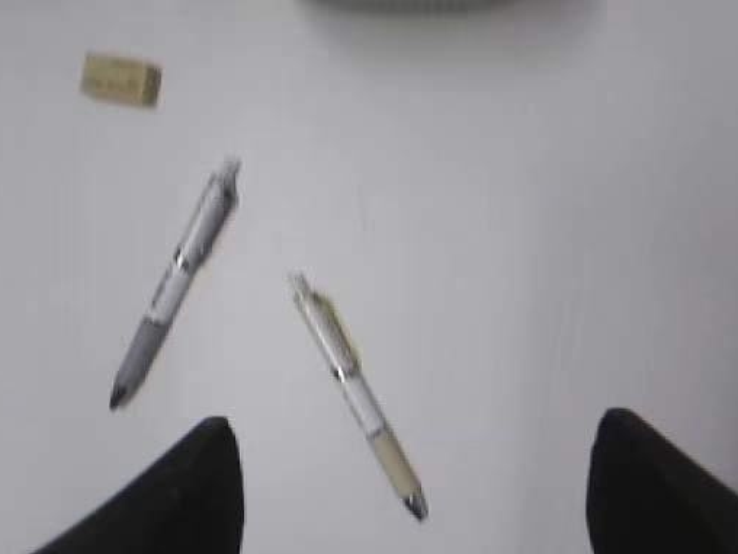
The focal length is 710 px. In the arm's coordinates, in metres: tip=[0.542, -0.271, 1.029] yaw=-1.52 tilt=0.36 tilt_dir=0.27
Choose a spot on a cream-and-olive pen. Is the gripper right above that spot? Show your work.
Cream-and-olive pen: pixel (315, 310)
Going straight down, the gripper lands at: (447, 335)
Offset right in the picture ≈ -0.066 m
Offset up in the picture ≈ 0.013 m
Picture right, in the arm's axes = (cos(yaw), sin(yaw)) = (cos(-1.52), sin(-1.52)) = (0.051, -0.999)
Picture up, in the arm's axes = (-sin(yaw), cos(yaw)) = (0.999, 0.051)
Move = offset right · picture right + offset up · picture up = -0.066 · (0.051, -0.999) + 0.013 · (0.999, 0.051) = (0.010, 0.067) m
Target = tip + move = (0.542, -0.271) + (0.010, 0.067) = (0.552, -0.204) m
Distance to move = √(0.010² + 0.067²) = 0.068 m
Lined up (within 0.02 m)? 0.068 ≥ 0.02, so no
